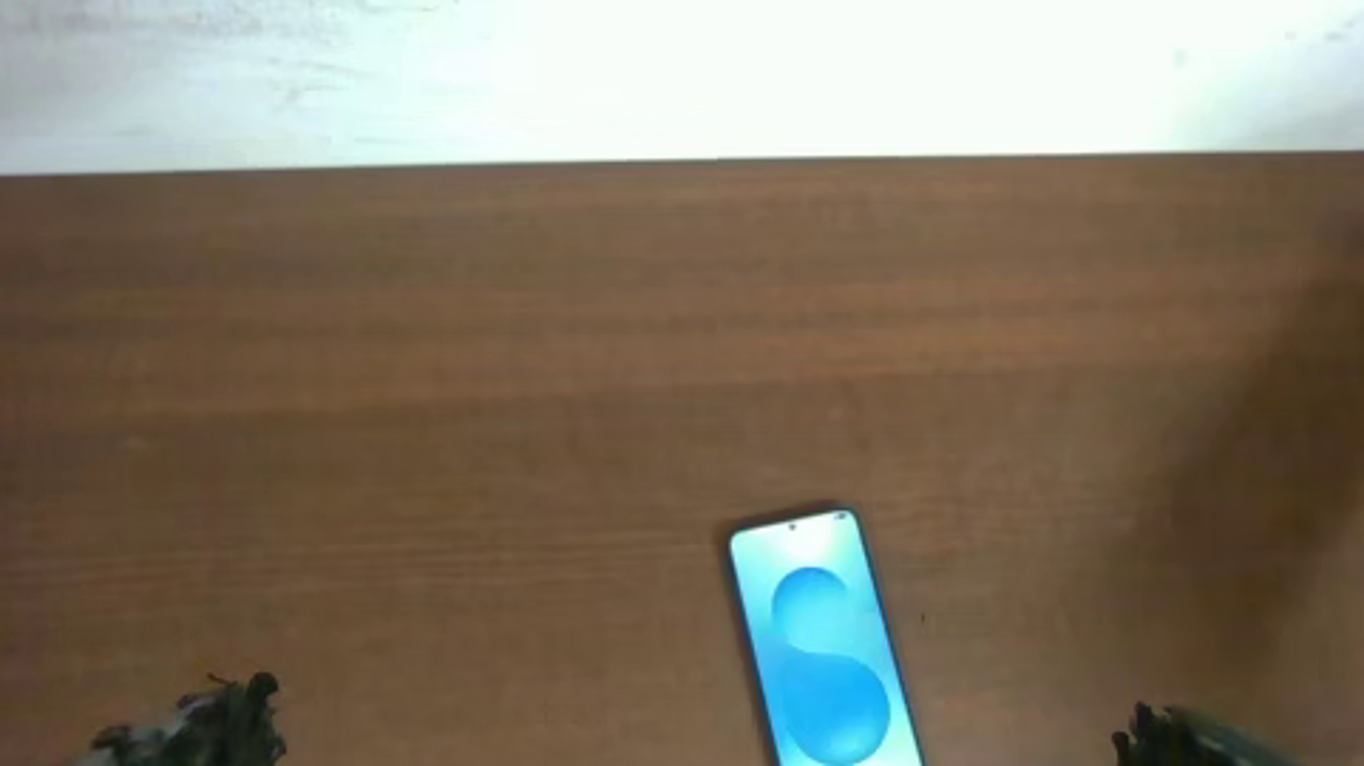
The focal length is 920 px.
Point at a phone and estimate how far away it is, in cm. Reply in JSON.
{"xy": [820, 645], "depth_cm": 48.8}
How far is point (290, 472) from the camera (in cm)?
48.8
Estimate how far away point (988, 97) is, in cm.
55.1
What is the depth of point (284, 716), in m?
0.452
